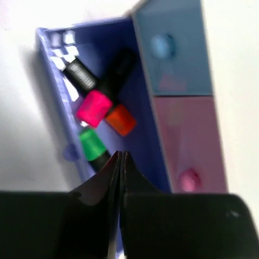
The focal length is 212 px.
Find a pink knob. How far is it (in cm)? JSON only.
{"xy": [189, 180], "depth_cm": 18.1}
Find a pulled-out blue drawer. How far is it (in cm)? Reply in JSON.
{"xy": [50, 71], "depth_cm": 17.0}
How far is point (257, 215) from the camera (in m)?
0.17
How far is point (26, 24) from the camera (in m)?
0.22
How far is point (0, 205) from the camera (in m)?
0.03
